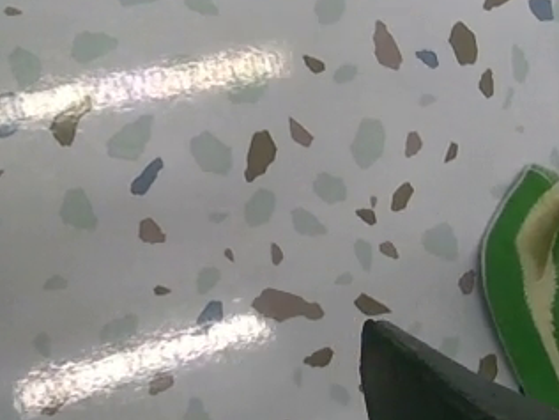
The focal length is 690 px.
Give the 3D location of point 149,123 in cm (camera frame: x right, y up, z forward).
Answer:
(-4.7, 3.1, 24.7)

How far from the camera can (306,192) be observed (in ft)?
0.909

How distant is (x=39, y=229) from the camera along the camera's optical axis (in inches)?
9.01

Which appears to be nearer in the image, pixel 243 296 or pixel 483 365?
pixel 243 296

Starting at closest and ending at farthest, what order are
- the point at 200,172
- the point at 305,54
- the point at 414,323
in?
the point at 200,172
the point at 305,54
the point at 414,323

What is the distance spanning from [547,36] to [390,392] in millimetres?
256

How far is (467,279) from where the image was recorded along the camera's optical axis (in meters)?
0.315

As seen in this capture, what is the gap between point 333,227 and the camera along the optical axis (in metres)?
0.283

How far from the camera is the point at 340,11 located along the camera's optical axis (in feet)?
0.931

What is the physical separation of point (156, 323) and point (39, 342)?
0.139ft

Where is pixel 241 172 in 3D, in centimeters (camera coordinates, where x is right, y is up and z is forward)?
(-1.5, 1.4, 26.4)

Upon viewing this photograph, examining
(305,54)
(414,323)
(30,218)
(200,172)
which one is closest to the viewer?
(30,218)

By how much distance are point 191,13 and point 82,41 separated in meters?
0.043

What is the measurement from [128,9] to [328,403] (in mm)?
171

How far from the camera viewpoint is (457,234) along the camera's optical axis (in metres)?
0.311

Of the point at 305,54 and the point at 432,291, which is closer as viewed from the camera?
the point at 305,54

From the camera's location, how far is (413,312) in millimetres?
301

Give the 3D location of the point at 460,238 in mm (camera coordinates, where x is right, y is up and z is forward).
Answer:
(78, -12, 312)

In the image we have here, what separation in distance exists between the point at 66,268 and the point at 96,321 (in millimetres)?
22

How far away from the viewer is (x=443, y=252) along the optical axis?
30.8cm

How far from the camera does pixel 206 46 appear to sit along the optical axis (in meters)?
0.257

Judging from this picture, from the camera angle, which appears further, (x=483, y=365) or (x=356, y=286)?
(x=483, y=365)

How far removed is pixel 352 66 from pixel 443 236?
84 millimetres
